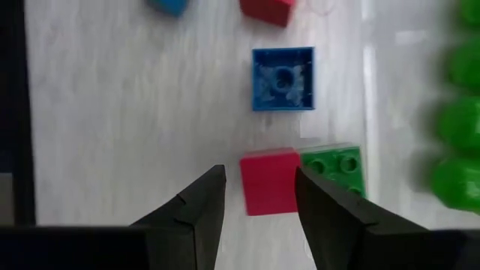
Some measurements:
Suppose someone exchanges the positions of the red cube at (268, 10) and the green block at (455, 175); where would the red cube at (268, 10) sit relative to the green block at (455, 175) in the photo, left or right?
Right

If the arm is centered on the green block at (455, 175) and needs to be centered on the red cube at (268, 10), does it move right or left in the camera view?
Left

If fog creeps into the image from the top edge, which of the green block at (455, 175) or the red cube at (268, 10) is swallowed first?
The red cube

